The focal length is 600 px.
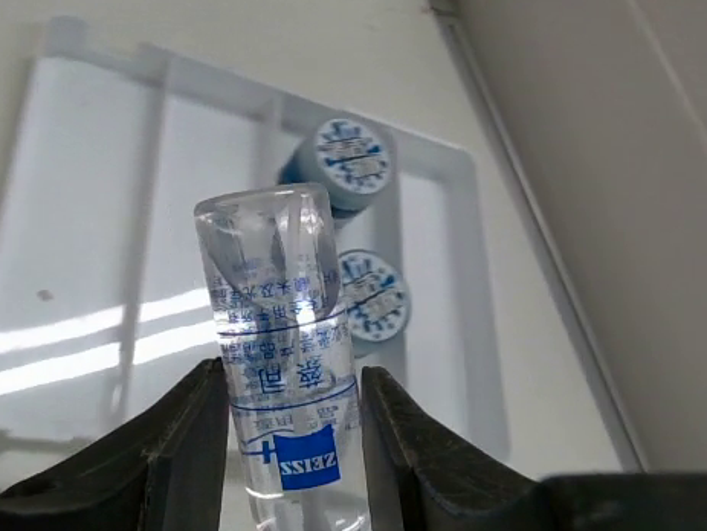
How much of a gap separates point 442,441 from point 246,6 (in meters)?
0.500

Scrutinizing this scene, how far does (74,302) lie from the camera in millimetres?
344

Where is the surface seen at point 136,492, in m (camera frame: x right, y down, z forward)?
(-0.027, 0.028, 0.071)

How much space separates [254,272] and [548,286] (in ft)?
1.666

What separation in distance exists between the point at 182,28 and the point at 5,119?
0.532 feet

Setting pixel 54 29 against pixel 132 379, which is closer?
pixel 132 379

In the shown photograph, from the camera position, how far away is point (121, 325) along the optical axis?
353mm

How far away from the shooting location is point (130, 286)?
36.6cm

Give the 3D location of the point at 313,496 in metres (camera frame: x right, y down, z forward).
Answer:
(-0.009, 0.052, 0.132)

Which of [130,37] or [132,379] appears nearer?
[132,379]

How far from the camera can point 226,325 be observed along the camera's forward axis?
131 mm

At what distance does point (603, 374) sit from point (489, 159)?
9.60 inches

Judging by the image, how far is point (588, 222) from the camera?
0.623m

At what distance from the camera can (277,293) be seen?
5.04 inches

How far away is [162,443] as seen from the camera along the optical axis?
0.090 m

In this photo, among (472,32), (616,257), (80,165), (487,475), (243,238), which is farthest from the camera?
(472,32)

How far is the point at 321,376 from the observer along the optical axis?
0.132m

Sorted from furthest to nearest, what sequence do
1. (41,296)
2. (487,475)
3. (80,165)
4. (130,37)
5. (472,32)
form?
(472,32), (130,37), (80,165), (41,296), (487,475)

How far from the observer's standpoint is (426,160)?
21.02 inches

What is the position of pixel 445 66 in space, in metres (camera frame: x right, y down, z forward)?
(0.092, -0.202, 0.629)

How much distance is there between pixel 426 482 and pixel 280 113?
41.0cm

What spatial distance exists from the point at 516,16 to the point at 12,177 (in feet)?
1.753

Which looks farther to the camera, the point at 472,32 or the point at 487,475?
the point at 472,32
